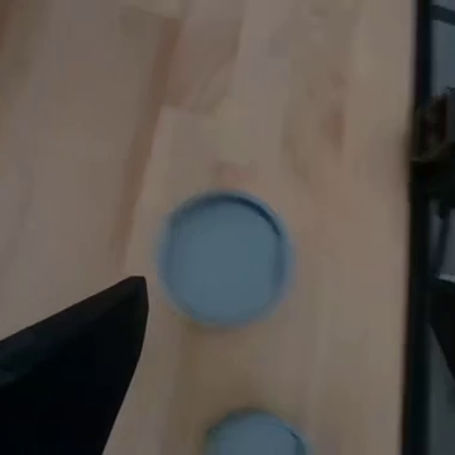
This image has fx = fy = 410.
What is the true 3D distance from the board at (124, 105) to the blue-grey lid at (225, 247)? A rough figure will do. Answer in a sentence.
Answer: A straight line from the board at (124, 105) to the blue-grey lid at (225, 247) would be 16 cm long.
Determine the physical width of the blue-grey lid at (225, 247). A rough figure will do. Answer in a sentence.
Answer: Side to side, the width of the blue-grey lid at (225, 247) is about 6 cm.
Camera-to-board at (124, 105) range? A rough figure will do. Answer in a sentence.
Answer: From the viewpoint of this photo, the board at (124, 105) is 29 cm away.
